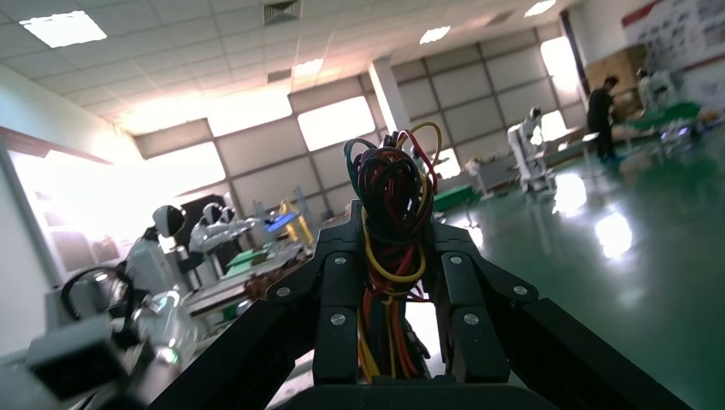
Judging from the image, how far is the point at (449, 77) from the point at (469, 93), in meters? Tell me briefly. Looks like 0.52 m.
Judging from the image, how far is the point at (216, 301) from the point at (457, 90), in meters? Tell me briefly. Looks like 6.24 m.
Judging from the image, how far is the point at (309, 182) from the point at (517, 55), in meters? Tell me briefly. Looks like 4.94 m.
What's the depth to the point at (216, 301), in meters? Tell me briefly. The point at (216, 301) sits about 2.73 m away.
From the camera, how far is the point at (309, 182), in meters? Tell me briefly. It's roughly 7.03 m from the lens.
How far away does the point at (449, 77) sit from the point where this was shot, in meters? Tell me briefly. It's about 7.32 m away.
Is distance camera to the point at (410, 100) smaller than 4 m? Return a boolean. False
